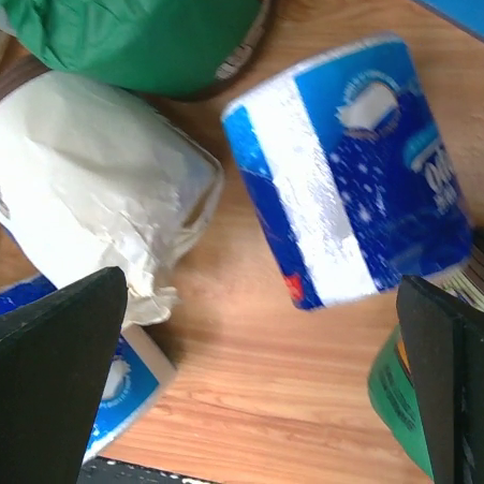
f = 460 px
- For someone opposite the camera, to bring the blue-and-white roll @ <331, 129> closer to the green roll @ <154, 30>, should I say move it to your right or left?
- Right.
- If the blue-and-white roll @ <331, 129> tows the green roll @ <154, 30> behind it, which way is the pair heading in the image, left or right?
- Right.
